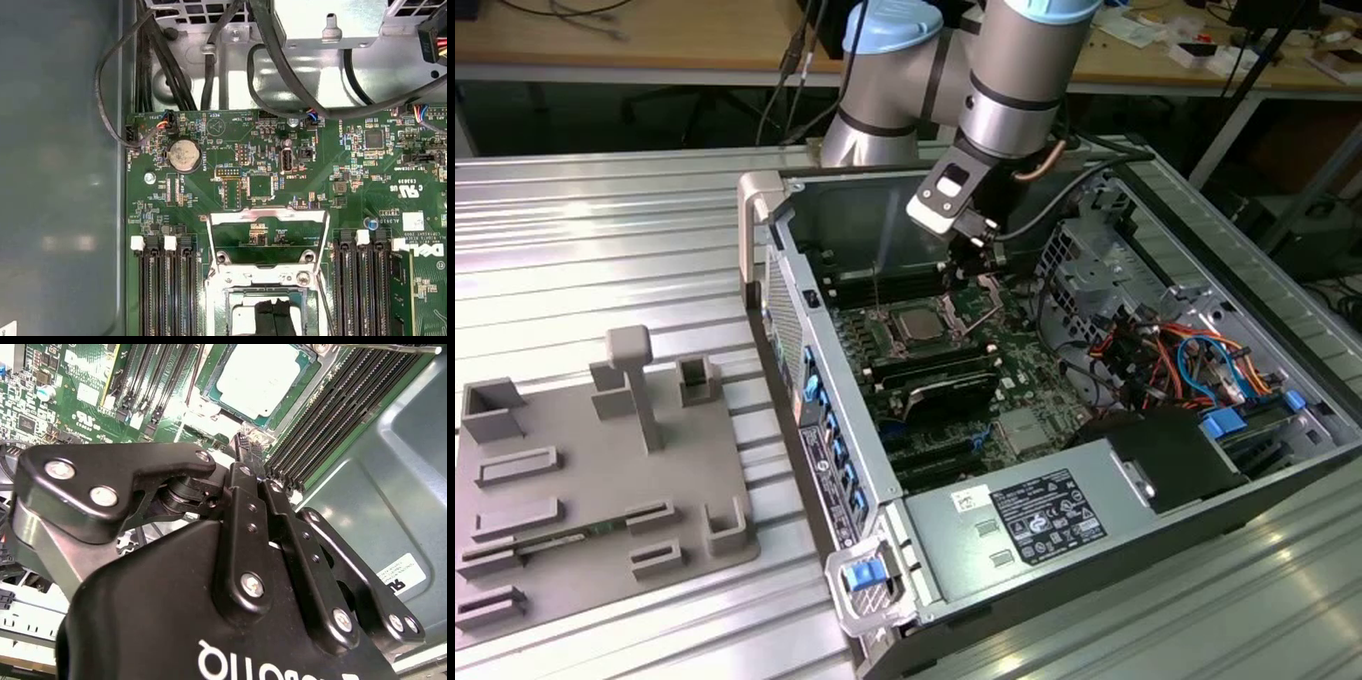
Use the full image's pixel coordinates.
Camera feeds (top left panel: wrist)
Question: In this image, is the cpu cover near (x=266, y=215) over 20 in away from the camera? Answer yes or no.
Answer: No

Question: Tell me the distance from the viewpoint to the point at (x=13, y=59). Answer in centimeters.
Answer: 12.9

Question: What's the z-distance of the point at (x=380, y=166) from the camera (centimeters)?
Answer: 21.8

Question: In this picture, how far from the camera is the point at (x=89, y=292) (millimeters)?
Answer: 183

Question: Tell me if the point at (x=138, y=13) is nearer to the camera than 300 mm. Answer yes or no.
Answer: Yes

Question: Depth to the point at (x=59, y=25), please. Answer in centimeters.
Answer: 16.0

